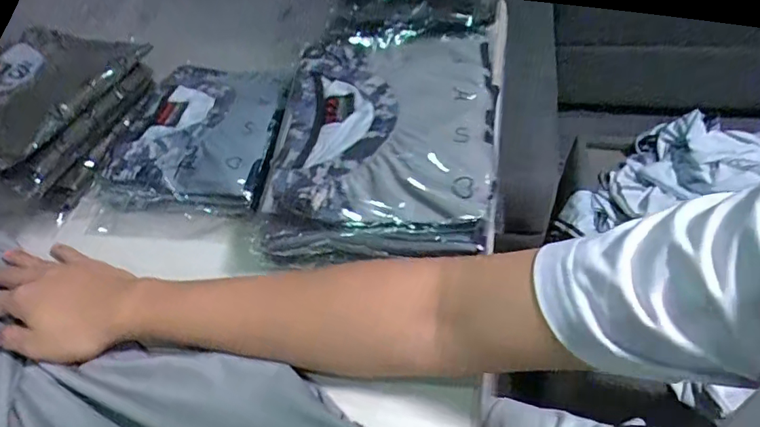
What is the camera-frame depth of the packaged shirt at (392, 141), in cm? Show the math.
Edges: (271, 166), (493, 166)
Real size across the view: about 20.7 cm
Size in the image = 493 - 271 = 222 px
Focal length: about 510 px
Depth = focal length * real size / size in the image = 510 * 20.7 / 222 = 47.6 cm
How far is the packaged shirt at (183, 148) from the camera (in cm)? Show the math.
Edges: (98, 196), (291, 72)
Real size across the view: about 24.7 cm
Size in the image = sqrt((291 - 98)^2 + (196 - 72)^2) = 229 px
Depth = focal length * real size / size in the image = 510 * 24.7 / 229 = 55.0 cm
